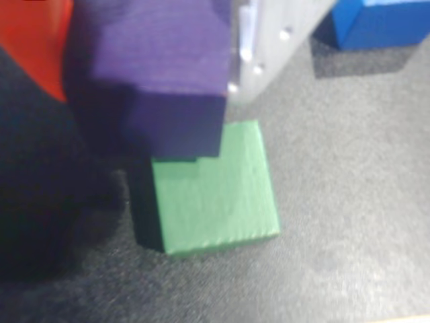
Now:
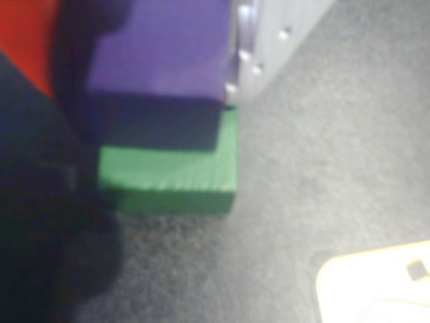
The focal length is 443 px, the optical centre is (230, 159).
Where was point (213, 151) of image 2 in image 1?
moved
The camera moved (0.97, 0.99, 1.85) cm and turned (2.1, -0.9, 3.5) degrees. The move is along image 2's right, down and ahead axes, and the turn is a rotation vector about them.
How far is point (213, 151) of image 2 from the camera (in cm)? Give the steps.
Same point in image 1: it moved, so can't triangulate
Estimated depth ~ 5.1 cm
